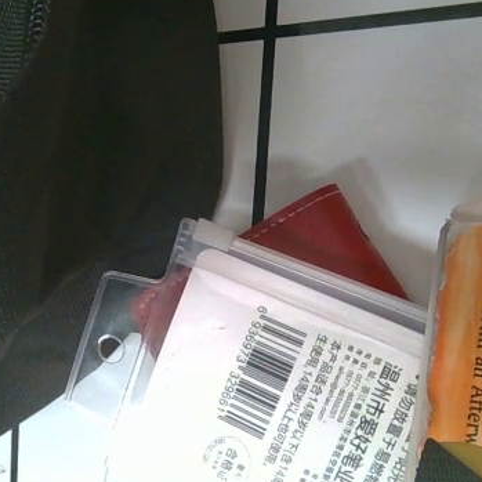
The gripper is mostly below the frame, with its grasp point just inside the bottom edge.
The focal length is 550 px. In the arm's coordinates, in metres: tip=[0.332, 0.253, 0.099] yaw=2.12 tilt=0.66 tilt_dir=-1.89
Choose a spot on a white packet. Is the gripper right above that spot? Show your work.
White packet: pixel (281, 420)
Spot straight below the gripper: (301, 400)
Gap right in the picture ≈ -0.006 m
Gap up in the picture ≈ -0.006 m
Picture right, in the arm's axes = (cos(yaw), sin(yaw)) = (cos(2.12), sin(2.12)) = (-0.522, 0.853)
Picture up, in the arm's axes = (-sin(yaw), cos(yaw)) = (-0.853, -0.522)
Move = gap right × picture right + gap up × picture up = -0.006 × (-0.522, 0.853) + (-0.006) × (-0.853, -0.522) = (0.008, -0.002) m
Target = tip + move = (0.332, 0.253) + (0.008, -0.002) = (0.340, 0.251) m
Distance to move = √(0.008² + (-0.002)²) = 0.008 m
Lined up (within 0.02 m)? 0.008 < 0.02, so yes
